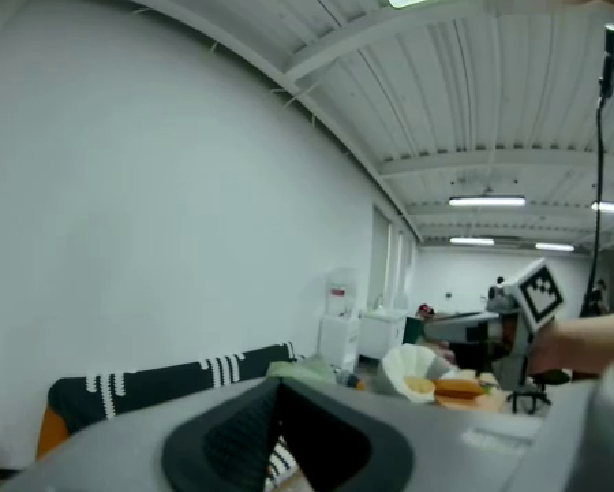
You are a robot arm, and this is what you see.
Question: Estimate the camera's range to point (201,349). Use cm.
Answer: About 111.4 centimeters

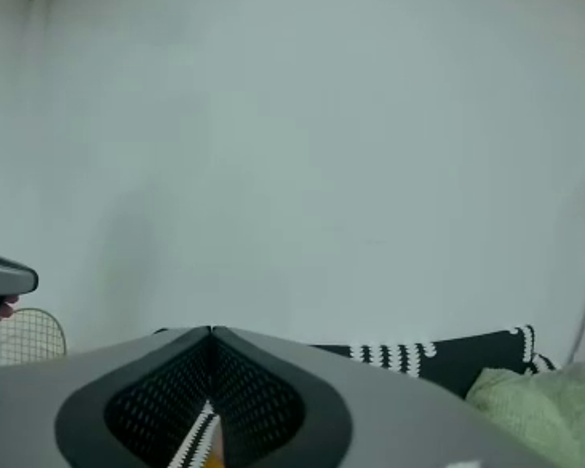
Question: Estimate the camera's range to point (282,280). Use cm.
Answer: About 93.0 centimeters

